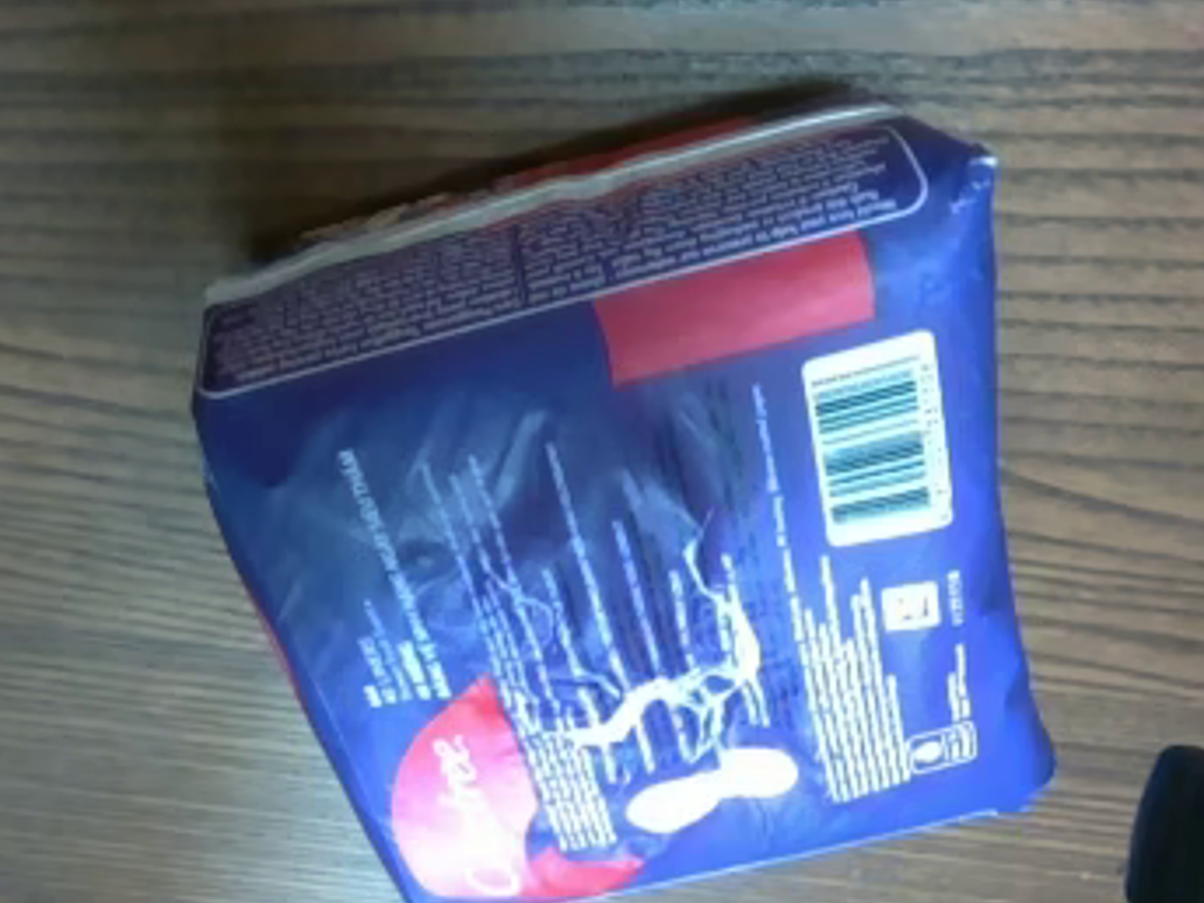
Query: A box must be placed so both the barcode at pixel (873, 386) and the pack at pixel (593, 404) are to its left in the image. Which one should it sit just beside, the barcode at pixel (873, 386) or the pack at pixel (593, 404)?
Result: the barcode
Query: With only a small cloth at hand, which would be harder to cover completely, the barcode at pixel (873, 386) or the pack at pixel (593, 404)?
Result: the pack
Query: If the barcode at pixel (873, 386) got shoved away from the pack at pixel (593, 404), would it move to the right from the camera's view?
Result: yes
